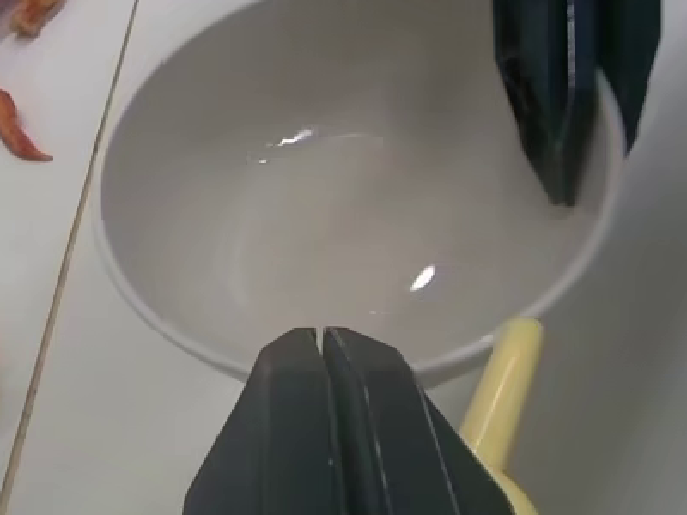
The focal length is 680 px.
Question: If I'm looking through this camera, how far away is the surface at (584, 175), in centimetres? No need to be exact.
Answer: From where the picture was taken, the surface at (584, 175) is about 18 centimetres away.

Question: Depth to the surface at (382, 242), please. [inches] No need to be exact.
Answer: Measured from the camera, the surface at (382, 242) is 8 inches away.

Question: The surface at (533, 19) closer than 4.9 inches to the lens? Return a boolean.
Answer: False

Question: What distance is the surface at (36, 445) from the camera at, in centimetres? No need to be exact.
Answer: The camera is separated from the surface at (36, 445) by 30 centimetres.

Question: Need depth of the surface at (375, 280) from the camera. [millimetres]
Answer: Looking through the camera, the surface at (375, 280) is about 200 millimetres away.

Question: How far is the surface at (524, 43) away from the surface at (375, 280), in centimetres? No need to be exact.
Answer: The Euclidean distance from the surface at (524, 43) to the surface at (375, 280) measures 7 centimetres.

